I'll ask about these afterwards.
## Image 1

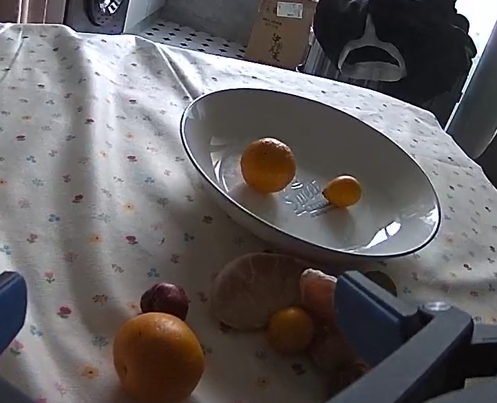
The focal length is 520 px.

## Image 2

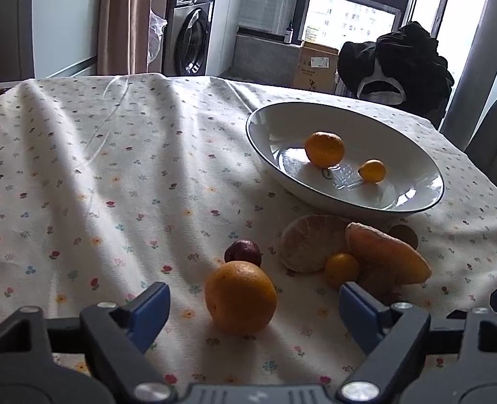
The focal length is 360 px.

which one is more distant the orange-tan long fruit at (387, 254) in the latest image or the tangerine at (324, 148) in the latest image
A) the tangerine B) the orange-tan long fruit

A

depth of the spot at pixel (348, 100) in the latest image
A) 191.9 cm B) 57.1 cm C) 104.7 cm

B

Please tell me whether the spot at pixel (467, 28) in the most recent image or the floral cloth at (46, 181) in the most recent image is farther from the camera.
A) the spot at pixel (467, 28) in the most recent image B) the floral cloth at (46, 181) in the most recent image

A

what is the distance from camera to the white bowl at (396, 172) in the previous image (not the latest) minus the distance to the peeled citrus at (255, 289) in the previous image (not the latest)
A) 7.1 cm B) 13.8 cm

B

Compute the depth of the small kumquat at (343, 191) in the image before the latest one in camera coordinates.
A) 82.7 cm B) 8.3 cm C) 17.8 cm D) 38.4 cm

D

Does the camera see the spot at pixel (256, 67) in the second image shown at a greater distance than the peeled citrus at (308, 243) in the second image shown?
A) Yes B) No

A

